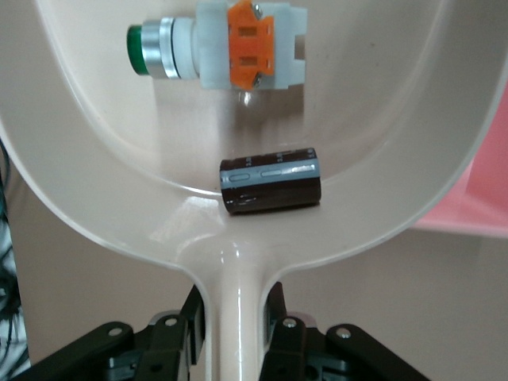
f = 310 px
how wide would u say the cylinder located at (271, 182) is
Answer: ~1.2 inches.
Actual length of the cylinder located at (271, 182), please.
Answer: ~2.1 inches.
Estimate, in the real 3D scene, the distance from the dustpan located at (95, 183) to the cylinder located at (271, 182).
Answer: ~3.6 inches.
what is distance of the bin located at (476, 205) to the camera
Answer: ~13.1 inches.
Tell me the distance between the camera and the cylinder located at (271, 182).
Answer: ~6.6 inches.
